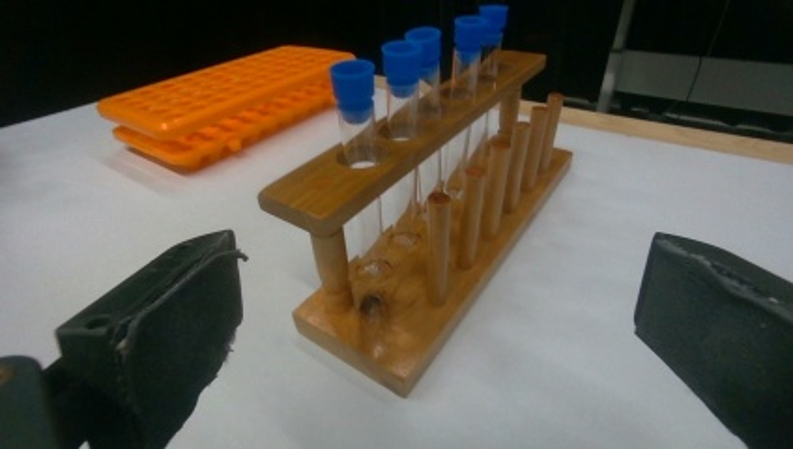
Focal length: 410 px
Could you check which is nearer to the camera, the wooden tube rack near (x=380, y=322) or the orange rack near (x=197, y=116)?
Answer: The wooden tube rack
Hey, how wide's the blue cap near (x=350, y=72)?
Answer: Approx. 0.015 m
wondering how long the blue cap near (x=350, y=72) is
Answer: Approx. 0.024 m
